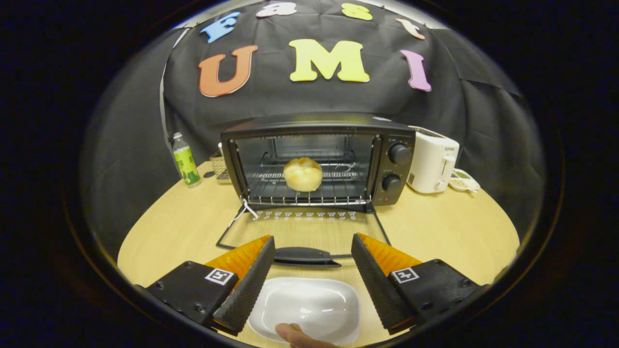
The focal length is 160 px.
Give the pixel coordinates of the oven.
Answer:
[319,159]

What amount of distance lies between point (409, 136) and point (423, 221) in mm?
193

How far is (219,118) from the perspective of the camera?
55.3cm

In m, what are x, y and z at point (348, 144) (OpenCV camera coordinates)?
(0.096, -0.110, 0.409)

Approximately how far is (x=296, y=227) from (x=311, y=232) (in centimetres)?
3.0

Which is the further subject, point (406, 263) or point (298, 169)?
point (298, 169)

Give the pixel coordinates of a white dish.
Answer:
(310, 304)

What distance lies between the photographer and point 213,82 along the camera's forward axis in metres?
0.471

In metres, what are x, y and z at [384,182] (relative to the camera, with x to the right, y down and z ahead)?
(0.122, 0.004, 0.253)

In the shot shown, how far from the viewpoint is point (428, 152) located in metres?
0.275

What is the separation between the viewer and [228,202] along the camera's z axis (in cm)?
35.2

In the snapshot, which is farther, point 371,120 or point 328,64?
point 328,64

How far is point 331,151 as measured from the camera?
432 mm

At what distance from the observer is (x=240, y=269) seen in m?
0.079

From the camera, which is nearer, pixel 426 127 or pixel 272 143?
pixel 272 143

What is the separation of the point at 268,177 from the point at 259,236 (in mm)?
163

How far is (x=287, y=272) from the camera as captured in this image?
7.34 inches

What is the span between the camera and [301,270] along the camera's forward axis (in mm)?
190

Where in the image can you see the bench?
[445, 227]

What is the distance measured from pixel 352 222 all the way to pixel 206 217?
31.9 centimetres
